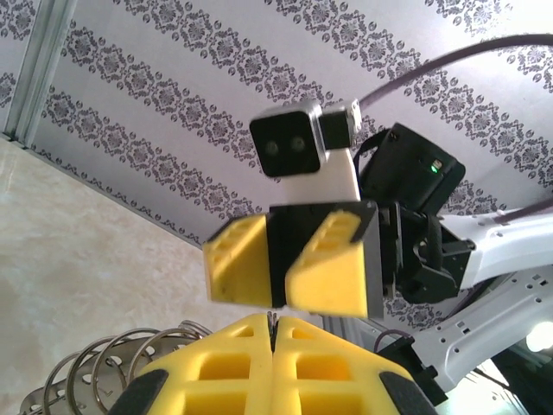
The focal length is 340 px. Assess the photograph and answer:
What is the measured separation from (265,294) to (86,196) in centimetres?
52.4

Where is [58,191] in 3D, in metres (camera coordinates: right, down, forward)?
(-0.362, -0.032, 0.575)

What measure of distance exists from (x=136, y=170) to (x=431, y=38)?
616 millimetres

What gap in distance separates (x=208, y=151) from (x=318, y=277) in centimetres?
58.4

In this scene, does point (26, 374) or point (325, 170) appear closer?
point (325, 170)

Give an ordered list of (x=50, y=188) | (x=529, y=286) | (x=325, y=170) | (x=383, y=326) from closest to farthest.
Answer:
(x=325, y=170) → (x=529, y=286) → (x=50, y=188) → (x=383, y=326)

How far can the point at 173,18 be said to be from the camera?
2.000ft

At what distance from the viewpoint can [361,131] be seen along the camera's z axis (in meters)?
0.653

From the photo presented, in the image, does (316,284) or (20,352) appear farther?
(20,352)

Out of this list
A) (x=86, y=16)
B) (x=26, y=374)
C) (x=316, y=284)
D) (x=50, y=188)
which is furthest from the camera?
(x=86, y=16)

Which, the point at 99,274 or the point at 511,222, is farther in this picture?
the point at 99,274

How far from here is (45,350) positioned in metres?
0.347

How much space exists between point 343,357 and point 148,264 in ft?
1.716

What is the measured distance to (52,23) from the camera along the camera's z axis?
0.609m

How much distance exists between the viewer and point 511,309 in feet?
1.309

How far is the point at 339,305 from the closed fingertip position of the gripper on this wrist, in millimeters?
57

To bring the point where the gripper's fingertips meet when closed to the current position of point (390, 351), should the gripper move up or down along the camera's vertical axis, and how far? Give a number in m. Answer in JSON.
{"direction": "down", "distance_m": 0.155}

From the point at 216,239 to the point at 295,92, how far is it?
507 mm

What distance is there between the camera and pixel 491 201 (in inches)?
26.85

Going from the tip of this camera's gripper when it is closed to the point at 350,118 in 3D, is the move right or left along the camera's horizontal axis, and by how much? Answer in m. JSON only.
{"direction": "right", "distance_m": 0.046}

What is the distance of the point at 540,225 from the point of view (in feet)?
1.092

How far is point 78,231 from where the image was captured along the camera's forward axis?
52.1 centimetres

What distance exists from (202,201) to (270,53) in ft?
1.062

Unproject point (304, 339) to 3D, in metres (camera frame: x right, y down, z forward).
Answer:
(0.008, 0.030, 0.078)

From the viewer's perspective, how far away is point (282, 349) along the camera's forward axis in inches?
2.83

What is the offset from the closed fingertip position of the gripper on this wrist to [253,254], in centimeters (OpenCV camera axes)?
(-1.1, -0.9, 10.0)

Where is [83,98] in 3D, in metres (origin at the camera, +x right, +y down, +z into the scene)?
(-0.373, -0.223, 0.671)
